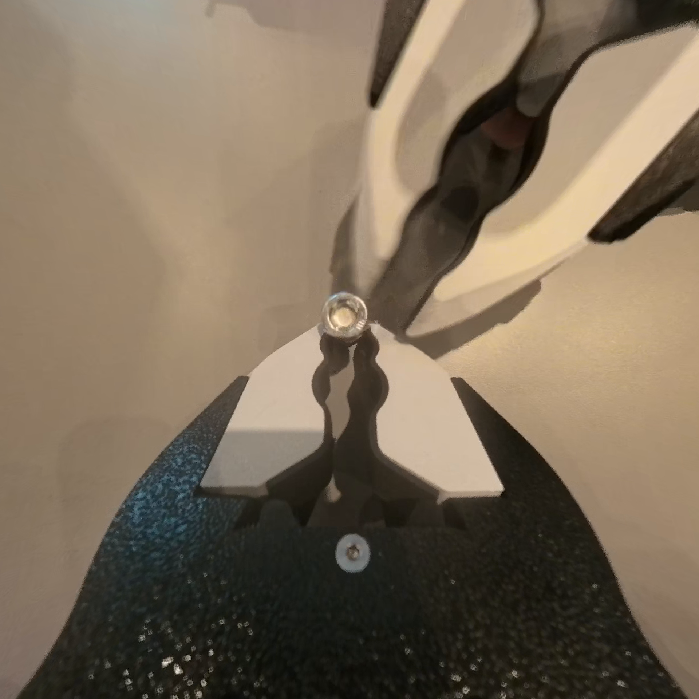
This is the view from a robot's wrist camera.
[INFO] depth reading for pixel [532, 232] (inches): 3
[INFO] depth reading for pixel [354, 342] (inches): 6
[INFO] depth reading for pixel [324, 464] (inches): 3
[INFO] depth reading for pixel [130, 471] (inches): 6
[INFO] depth reading for the shiny bolt near [342, 317] (inches): 4
